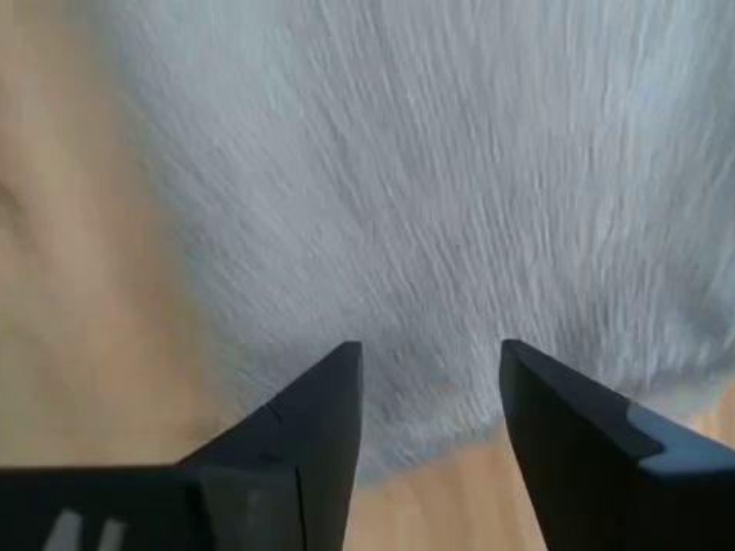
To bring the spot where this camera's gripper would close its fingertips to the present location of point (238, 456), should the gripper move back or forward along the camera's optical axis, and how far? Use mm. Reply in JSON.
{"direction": "back", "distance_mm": 49}

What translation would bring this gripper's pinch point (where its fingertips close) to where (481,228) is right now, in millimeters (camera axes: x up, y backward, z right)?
(30, -12, 13)

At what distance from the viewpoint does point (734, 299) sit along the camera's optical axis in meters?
0.125

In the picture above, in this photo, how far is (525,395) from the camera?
87 millimetres

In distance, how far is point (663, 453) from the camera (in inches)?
2.26

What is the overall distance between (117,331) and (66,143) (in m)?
0.045

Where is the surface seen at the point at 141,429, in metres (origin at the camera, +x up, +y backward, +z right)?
(-0.038, -0.125, -0.056)

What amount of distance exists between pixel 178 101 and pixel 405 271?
6.5 cm

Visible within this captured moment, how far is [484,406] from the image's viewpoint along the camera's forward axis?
0.128m

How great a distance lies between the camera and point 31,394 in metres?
0.123

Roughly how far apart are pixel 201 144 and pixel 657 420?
0.344ft

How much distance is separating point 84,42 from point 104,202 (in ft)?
0.115

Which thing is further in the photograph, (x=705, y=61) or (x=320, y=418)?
(x=705, y=61)

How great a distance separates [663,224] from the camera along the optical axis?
121 millimetres

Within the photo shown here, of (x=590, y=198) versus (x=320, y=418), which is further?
(x=590, y=198)

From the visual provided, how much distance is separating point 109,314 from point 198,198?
3.6cm

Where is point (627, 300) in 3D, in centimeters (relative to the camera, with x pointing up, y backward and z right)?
(-0.7, -12.4, 6.7)

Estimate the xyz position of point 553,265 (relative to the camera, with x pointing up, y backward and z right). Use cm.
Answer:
(0.2, -12.2, 4.7)

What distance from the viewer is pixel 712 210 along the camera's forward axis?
121 mm

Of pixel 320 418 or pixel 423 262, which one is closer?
pixel 320 418

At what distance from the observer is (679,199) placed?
121mm

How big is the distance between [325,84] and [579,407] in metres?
0.087

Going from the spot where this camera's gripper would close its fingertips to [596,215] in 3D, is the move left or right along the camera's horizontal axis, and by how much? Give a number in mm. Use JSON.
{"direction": "right", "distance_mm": 42}

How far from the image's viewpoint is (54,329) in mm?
121

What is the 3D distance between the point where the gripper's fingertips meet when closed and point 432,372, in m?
0.018
